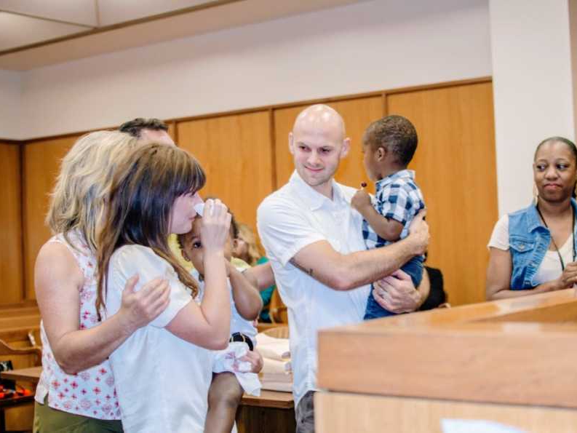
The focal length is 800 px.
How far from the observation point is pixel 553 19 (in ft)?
17.7

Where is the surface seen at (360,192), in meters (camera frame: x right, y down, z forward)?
(0.24, -0.08, 2.72)

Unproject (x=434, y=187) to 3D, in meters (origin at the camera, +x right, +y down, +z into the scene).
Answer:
(1.17, -0.23, 6.51)

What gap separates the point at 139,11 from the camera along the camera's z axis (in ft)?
20.6

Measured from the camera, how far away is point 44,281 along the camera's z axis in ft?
6.13

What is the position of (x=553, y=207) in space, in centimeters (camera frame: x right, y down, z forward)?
(110, -4, 336)

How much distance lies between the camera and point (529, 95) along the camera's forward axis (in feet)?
18.0

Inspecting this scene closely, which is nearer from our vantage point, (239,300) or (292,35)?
(239,300)

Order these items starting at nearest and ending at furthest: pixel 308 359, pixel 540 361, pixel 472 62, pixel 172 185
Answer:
pixel 540 361 → pixel 172 185 → pixel 308 359 → pixel 472 62

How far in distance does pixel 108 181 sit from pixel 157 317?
383mm

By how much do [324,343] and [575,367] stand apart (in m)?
0.28

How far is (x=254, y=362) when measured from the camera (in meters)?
2.53

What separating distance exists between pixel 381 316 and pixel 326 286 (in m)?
0.22

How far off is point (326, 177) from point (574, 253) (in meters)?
1.23

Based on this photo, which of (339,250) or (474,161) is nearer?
(339,250)

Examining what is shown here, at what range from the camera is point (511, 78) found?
5.55 metres

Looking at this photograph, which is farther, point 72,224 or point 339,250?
point 339,250

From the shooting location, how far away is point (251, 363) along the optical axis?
8.27 feet

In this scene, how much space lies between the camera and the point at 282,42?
23.7ft

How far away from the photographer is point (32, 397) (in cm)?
510

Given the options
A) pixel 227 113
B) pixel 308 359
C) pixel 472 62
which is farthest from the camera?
pixel 227 113

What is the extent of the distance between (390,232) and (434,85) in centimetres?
397

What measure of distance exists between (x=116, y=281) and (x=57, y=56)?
23.4 feet
